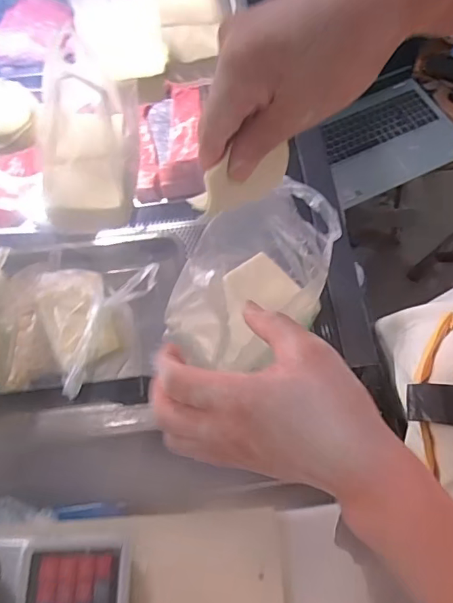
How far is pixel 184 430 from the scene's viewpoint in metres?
0.321

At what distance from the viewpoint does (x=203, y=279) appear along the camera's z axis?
1.288 ft

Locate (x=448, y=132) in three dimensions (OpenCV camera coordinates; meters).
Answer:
(0.540, -0.413, 1.181)

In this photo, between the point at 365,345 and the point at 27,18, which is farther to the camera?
the point at 27,18

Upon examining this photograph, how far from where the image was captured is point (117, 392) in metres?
0.552

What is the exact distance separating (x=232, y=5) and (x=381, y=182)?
1.608ft

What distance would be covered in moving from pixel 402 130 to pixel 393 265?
614 millimetres

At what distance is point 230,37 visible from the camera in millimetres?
271

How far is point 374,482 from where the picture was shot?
283mm

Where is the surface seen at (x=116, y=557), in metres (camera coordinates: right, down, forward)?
(-0.098, 0.227, 0.435)

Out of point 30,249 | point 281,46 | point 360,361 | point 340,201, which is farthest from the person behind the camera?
point 340,201

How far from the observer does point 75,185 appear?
62.8 centimetres

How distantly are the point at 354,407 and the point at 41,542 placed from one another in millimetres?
292

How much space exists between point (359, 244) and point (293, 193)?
116.1 cm

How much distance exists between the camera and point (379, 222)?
1595mm

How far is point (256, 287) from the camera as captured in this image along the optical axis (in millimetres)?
636

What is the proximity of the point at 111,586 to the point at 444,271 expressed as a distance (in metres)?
1.528

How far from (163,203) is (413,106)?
66.6 cm

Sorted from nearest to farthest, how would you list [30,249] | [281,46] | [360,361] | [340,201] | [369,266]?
[281,46] → [360,361] → [30,249] → [340,201] → [369,266]

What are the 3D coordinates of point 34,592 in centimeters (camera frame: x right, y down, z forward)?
(-15.3, 23.2, 39.1)

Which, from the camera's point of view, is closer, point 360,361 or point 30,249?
point 360,361

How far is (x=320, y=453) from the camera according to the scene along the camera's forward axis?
290 millimetres

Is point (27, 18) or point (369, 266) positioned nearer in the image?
point (27, 18)
